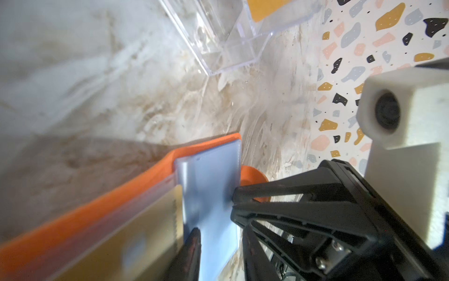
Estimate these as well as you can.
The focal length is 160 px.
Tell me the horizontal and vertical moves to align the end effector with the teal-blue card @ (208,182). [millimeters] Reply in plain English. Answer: Roughly 7 millimeters left and 21 millimeters up.
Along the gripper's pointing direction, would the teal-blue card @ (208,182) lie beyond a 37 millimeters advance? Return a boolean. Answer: false
